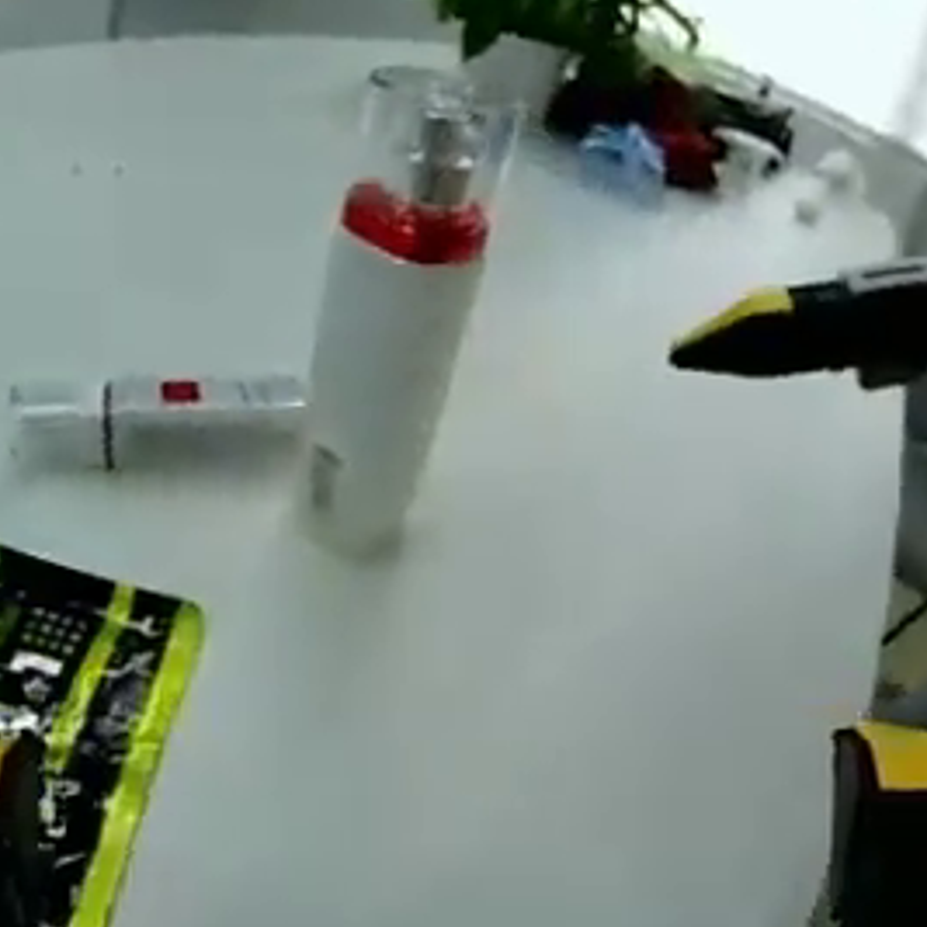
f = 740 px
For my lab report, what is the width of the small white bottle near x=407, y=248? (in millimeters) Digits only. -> 44
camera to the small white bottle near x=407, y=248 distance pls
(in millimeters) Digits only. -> 200
